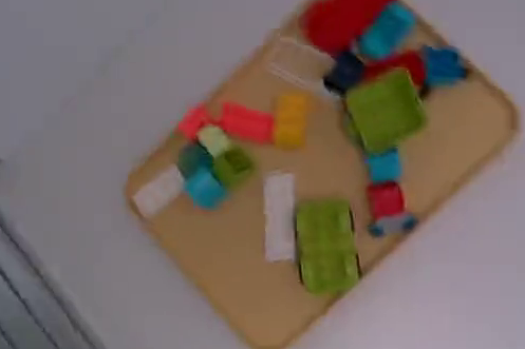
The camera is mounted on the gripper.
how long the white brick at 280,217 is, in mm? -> 98
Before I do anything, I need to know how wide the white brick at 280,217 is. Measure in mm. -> 32
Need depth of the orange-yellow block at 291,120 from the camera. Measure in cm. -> 44
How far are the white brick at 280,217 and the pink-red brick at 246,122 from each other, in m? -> 0.11
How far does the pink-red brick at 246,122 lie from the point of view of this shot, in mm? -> 456
